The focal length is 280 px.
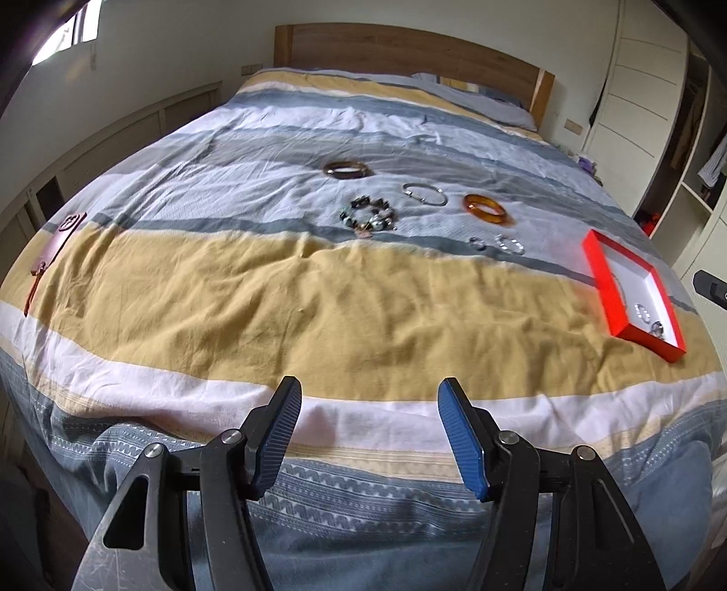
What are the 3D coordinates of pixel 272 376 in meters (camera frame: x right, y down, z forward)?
(-0.073, 0.050, 0.196)

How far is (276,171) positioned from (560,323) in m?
0.449

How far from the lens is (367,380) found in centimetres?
19.8

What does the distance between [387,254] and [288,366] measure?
15.3 cm

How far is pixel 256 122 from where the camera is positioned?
614mm

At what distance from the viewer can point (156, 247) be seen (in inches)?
10.11

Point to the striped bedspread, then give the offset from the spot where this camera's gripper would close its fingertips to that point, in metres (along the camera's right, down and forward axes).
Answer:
[318, 309], offset (-0.042, -0.035, 0.097)

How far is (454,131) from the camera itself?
769 mm

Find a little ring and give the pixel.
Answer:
(478, 243)

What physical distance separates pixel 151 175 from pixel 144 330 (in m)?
0.382

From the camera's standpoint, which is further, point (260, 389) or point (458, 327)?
point (458, 327)

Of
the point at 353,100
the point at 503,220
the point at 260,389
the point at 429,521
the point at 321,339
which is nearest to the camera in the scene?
the point at 429,521

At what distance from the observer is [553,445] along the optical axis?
0.545ft

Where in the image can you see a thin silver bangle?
(425,193)

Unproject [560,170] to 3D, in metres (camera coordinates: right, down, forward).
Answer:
(0.710, -0.517, 0.766)

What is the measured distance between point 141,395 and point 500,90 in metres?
2.128

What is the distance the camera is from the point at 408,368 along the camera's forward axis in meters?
0.205

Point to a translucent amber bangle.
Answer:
(487,209)

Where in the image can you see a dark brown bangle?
(348, 169)

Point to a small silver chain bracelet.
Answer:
[510,244]

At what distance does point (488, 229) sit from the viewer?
1.166 ft

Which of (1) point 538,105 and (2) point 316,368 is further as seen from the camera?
(1) point 538,105

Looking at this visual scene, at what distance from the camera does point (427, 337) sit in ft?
0.719
